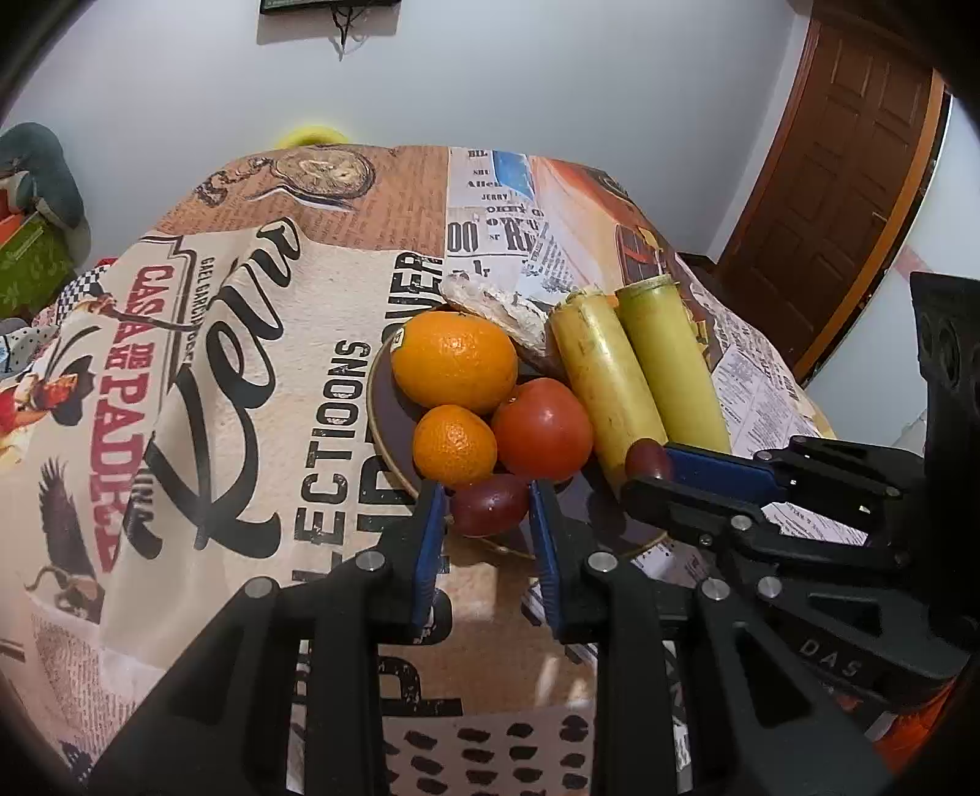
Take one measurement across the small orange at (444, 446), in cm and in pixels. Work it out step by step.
Physical span ≈ 3.4 cm
Endpoints: (413, 446), (496, 446)
Span in the image = 496 − 413 = 83 px
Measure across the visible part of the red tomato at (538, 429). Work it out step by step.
Physical span ≈ 4.5 cm
Endpoints: (505, 399), (580, 467)
Span in the image = √((580 − 505)² + (467 − 399)²) = 101 px
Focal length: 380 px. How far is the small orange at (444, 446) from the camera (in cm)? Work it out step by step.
Depth = focal length × physical span / span in the image = 380 × 3.4 / 83 = 15.6 cm
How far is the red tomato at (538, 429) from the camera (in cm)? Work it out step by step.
Depth = focal length × physical span / span in the image = 380 × 4.5 / 101 = 16.9 cm
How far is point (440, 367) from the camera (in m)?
0.165
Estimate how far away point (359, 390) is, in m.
0.204
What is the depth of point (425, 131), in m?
0.980
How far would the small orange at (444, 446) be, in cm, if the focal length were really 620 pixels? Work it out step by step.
Depth = focal length × physical span / span in the image = 620 × 3.4 / 83 = 25.4 cm
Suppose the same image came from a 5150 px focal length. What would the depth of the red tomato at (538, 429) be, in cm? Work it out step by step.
Depth = focal length × physical span / span in the image = 5150 × 4.5 / 101 = 229.5 cm
